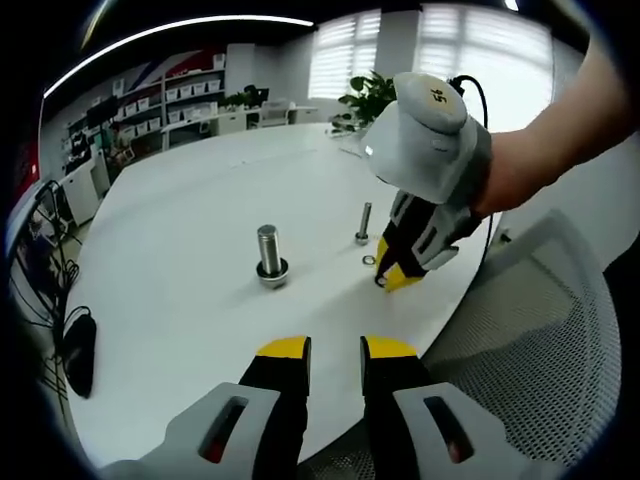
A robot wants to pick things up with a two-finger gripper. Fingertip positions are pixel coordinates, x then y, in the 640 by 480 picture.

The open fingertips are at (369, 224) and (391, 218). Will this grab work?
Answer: No

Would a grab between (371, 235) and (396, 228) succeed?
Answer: No

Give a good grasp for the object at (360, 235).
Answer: [[351, 223], [376, 225]]

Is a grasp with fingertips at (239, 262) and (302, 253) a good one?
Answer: Yes

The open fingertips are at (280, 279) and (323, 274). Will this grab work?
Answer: No

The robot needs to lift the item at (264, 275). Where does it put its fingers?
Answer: [[240, 263], [298, 246]]

